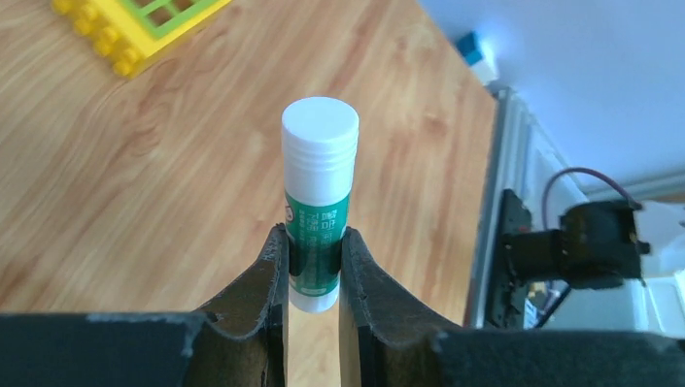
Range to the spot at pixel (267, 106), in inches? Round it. 14 in
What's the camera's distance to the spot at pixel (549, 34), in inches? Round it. 25 in
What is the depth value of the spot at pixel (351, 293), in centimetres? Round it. 9 cm
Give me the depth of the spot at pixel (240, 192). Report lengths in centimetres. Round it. 31 cm
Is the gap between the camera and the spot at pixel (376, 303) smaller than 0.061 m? No
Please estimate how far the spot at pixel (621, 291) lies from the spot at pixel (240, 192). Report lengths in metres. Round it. 0.84 m
